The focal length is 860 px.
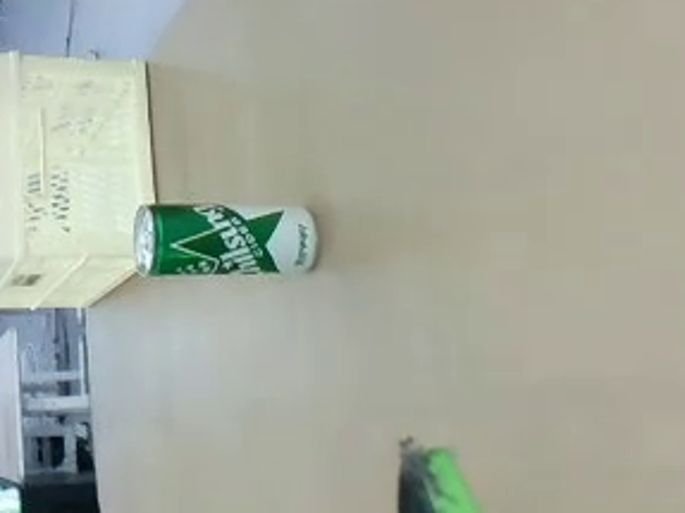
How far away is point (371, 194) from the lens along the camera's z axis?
1.956 feet

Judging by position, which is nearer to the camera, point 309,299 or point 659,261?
point 659,261

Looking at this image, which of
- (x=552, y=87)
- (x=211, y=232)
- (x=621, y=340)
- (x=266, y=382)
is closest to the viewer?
(x=621, y=340)

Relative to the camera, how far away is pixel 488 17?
485 millimetres

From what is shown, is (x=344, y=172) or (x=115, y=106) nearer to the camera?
(x=344, y=172)

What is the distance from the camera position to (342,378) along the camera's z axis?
0.630 metres

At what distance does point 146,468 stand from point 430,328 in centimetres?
62.8

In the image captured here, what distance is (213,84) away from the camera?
845 millimetres

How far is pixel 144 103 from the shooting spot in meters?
1.011

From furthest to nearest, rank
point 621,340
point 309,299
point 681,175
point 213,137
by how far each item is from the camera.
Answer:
1. point 213,137
2. point 309,299
3. point 621,340
4. point 681,175

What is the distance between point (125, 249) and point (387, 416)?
49.6cm

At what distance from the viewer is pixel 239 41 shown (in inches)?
31.13

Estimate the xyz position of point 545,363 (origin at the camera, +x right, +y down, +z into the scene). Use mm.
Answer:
(109, 56, 449)

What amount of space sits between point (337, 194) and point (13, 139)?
0.462 meters

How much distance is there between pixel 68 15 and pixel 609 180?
17.396 ft

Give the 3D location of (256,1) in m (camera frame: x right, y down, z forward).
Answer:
(-0.073, -0.231, 0.756)

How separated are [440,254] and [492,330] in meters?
0.066

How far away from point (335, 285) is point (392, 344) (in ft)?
0.286

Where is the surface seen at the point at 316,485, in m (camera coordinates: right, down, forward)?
(-0.017, 0.180, 0.664)

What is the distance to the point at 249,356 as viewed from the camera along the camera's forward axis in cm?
77.1

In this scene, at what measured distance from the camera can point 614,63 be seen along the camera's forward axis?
403 mm

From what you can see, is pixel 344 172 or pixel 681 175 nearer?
pixel 681 175

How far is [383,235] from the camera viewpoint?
1.921 feet
